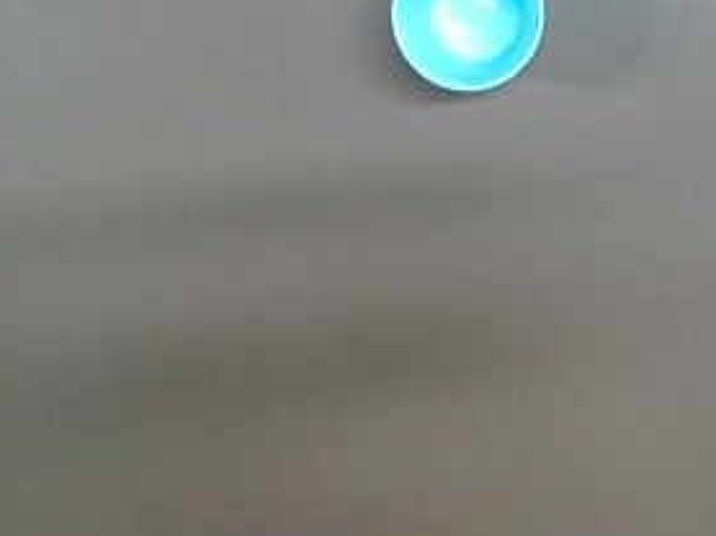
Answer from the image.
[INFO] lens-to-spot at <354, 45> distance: 58.4 centimetres
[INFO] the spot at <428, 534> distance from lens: 64.8 centimetres
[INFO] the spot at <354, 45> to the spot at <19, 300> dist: 26.3 centimetres
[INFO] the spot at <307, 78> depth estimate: 59.3 centimetres
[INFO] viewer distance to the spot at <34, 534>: 69.5 centimetres
